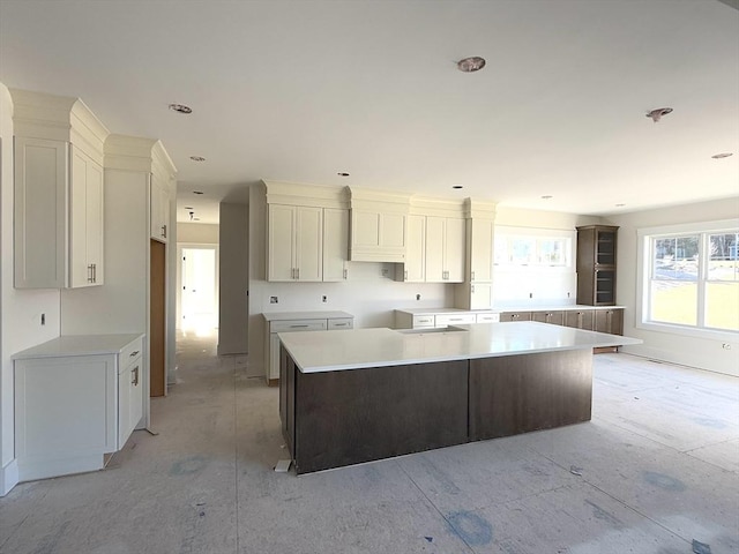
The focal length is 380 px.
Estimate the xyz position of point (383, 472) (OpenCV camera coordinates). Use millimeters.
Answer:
(103, 1390, 2717)

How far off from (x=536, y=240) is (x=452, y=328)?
3.87 m

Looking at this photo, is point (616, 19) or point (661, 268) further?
point (661, 268)

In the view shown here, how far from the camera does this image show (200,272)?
33.3ft

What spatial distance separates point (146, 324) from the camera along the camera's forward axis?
3453mm

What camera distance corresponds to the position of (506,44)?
1902 millimetres

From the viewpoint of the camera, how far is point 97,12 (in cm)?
169

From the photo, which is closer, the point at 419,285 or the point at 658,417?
the point at 658,417

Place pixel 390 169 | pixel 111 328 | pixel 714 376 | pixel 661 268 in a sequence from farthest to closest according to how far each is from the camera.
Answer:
pixel 661 268, pixel 714 376, pixel 390 169, pixel 111 328

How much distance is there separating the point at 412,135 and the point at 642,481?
3.05 metres

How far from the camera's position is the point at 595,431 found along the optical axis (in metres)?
3.48

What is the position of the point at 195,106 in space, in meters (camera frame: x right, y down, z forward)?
(-1.21, -1.19, 2.67)

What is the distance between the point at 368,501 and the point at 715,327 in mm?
6349

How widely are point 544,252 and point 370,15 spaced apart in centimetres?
630

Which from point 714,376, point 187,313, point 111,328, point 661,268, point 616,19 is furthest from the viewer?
point 187,313

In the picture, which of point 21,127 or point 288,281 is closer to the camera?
point 21,127

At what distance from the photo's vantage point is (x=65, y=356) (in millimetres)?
2605

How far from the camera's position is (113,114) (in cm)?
285

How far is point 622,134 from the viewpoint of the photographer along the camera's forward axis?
3096mm

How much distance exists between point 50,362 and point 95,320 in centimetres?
78

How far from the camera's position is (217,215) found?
798cm

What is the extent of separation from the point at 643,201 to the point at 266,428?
6.27 m

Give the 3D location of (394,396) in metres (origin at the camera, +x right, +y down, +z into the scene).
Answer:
(0.19, 0.90, 2.89)
